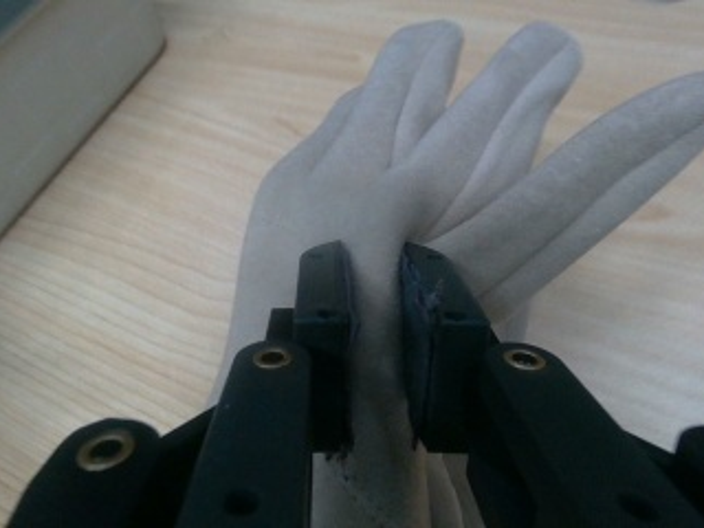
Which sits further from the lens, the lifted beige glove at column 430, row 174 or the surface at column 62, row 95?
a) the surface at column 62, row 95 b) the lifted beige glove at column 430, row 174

a

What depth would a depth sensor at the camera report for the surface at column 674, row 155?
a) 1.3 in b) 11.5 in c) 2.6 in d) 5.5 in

d

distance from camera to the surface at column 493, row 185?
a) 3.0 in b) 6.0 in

b

